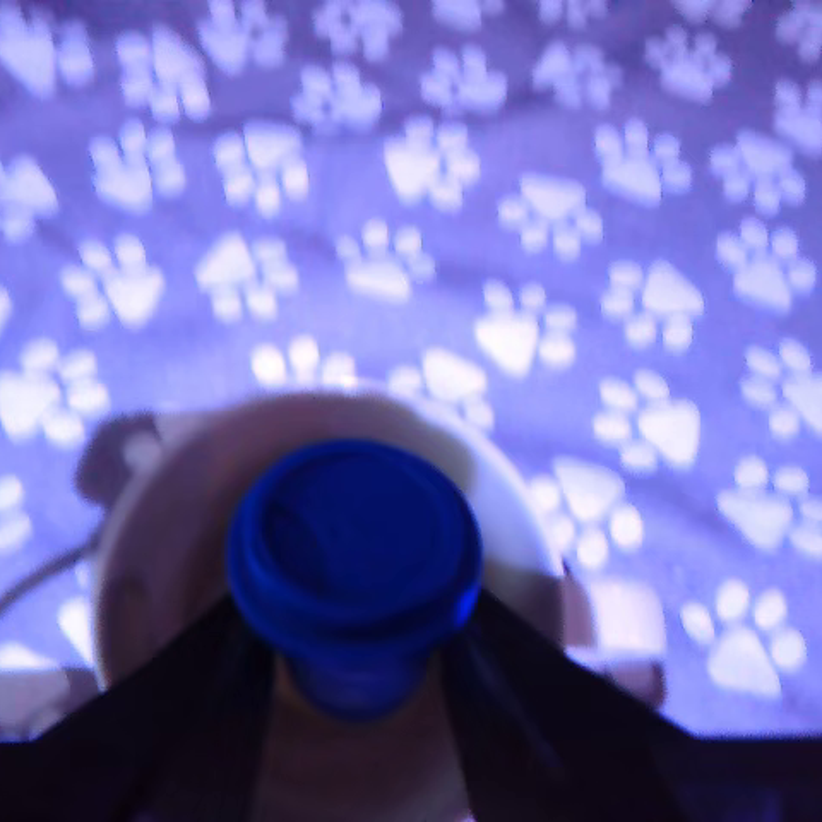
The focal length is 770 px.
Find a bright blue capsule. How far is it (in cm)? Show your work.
Position in the image: (355, 557)
Opposite edges: (264, 473), (437, 646)
Size in pixels = sqrt((437 - 264)^2 + (646 - 473)^2) = 245 px
Physical size ≈ 3.0 cm
Depth = focal length * physical size / size in pixels = 770 * 3.0 / 245 = 9.4 cm
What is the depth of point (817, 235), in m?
0.265
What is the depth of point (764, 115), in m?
0.285
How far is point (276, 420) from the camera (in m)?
0.153
